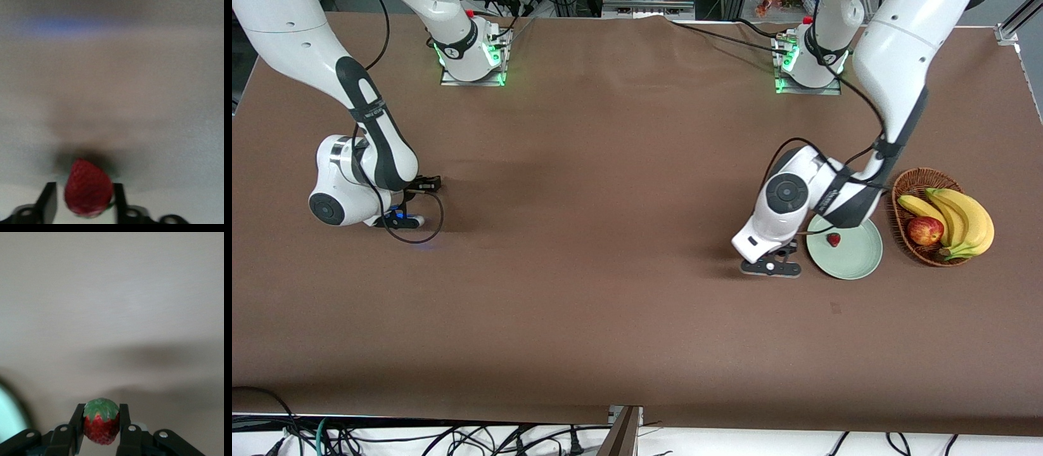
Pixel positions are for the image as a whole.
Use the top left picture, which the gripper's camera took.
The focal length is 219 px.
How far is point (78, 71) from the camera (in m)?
0.097
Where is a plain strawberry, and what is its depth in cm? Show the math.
Location: (88, 187)
Endpoints: (82, 217), (99, 167)
Apparent span = √((99 − 82)² + (217 − 167)²) = 53 px
Actual span ≈ 3.1 cm
Distance = focal length × actual span ÷ apparent span = 219 × 3.1 ÷ 53 = 12.8 cm
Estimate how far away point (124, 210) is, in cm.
12.0
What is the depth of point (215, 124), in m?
0.116
